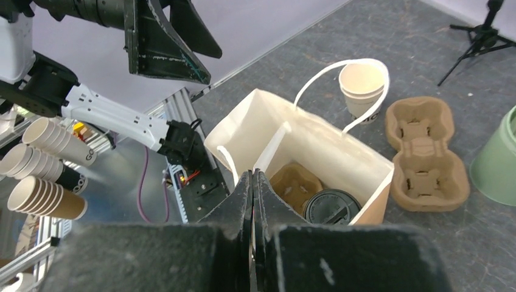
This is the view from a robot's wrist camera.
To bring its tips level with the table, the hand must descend 16.1 inches.
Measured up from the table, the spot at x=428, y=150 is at 2.9 inches.
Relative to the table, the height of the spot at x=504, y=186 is 2.2 inches.
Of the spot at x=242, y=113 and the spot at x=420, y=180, the spot at x=420, y=180 is lower.
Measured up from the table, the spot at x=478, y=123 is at 0.0 inches.
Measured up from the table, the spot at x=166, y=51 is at 15.4 inches.
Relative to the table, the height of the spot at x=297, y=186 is 0.6 inches.
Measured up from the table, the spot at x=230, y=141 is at 9.2 inches.
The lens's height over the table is 21.1 inches.
